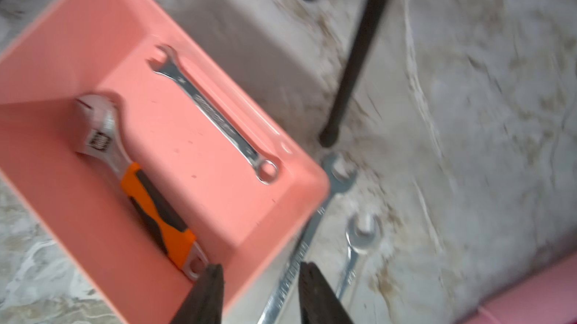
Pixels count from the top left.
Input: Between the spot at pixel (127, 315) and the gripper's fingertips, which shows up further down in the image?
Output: the spot at pixel (127, 315)
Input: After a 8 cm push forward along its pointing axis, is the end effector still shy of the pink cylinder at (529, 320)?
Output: no
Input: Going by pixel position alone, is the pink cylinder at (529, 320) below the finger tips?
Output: yes
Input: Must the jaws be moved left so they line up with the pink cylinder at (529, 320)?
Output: no
